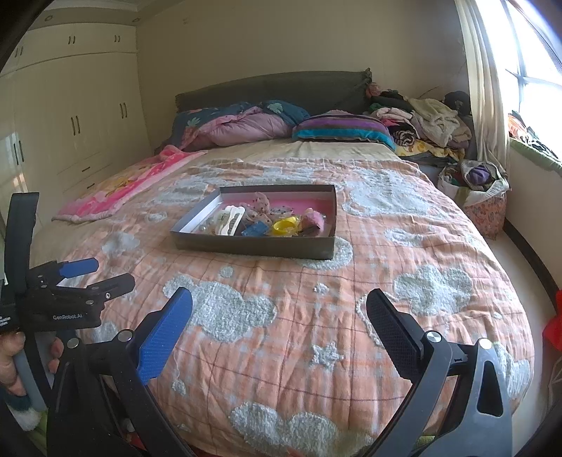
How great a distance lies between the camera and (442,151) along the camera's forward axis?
1259mm

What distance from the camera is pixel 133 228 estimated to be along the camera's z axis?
47.6 centimetres

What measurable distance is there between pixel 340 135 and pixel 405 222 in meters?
0.955

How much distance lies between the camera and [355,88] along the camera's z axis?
66.05 inches

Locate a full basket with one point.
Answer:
(481, 190)

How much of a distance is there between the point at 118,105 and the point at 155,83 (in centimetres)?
59.1

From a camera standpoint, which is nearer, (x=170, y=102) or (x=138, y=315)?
(x=138, y=315)

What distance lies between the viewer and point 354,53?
1.589 meters

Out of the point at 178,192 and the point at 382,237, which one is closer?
the point at 382,237

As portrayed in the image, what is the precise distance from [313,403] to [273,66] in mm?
2584

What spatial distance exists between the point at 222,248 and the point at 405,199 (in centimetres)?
44.6

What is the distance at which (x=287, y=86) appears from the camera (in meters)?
1.821

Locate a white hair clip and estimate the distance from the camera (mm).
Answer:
(230, 220), 370 mm

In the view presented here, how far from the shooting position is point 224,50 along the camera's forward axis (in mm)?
1788

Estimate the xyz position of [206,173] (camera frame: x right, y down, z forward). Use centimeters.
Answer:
(-29.0, -22.1, 79.4)

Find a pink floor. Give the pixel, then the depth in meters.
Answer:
[295, 203], 0.501 meters

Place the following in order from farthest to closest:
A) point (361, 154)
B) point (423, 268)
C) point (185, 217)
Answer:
1. point (361, 154)
2. point (185, 217)
3. point (423, 268)

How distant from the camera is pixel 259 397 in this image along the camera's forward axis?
0.169 m

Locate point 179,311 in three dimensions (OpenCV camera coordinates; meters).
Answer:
(-0.046, 0.037, 0.085)

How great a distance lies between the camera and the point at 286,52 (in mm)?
1743
